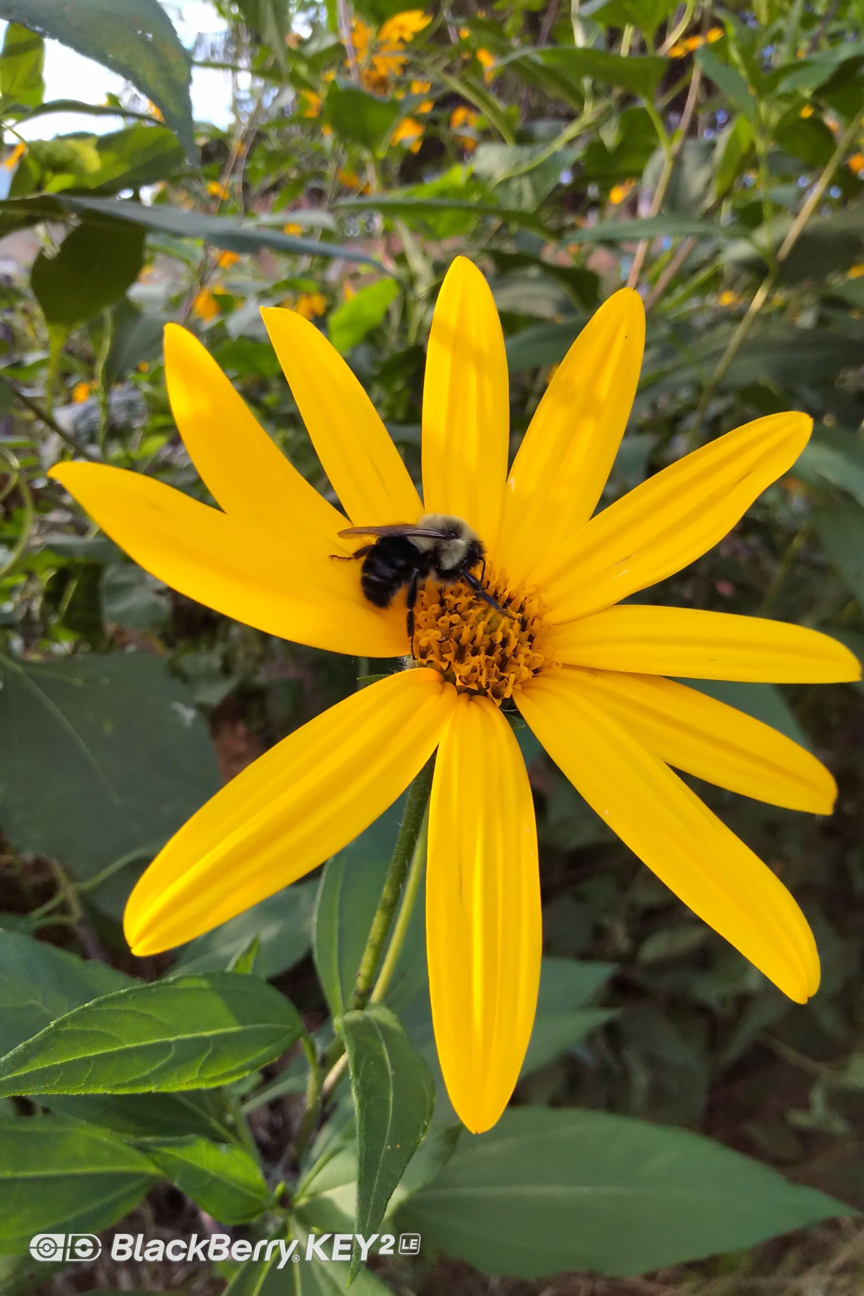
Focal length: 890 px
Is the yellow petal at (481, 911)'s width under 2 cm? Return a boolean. True
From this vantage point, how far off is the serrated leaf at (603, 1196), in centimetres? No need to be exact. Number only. 11
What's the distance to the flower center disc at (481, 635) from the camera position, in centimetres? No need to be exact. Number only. 10
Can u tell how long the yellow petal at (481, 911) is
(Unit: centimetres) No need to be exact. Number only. 4
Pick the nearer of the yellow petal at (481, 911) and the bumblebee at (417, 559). yellow petal
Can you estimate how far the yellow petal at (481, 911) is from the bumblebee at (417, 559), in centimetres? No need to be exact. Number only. 4
